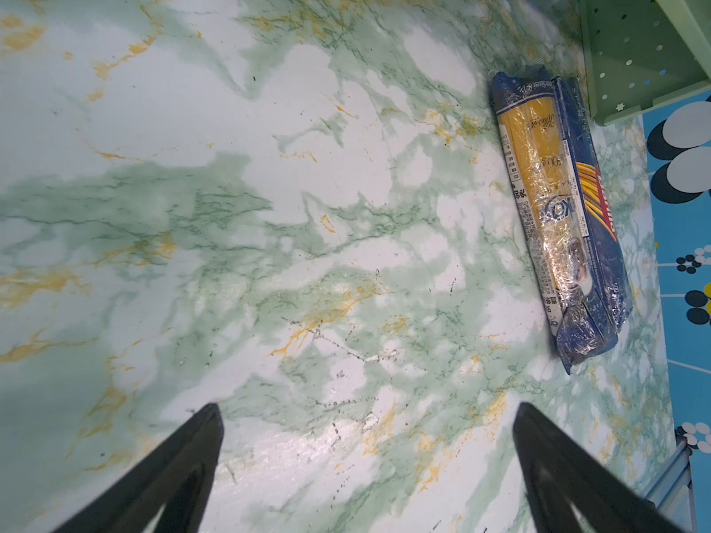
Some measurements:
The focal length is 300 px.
How far away from the viewer does the point at (214, 120) sit? Roughly is fine.
Answer:
0.15 meters
Which one is more in the foreground, the point at (679, 199) or the point at (477, 134)?
Answer:
the point at (477, 134)
How far does the point at (357, 25) lie from the point of view of this shot? Roughly is fine.
Answer:
0.20 meters
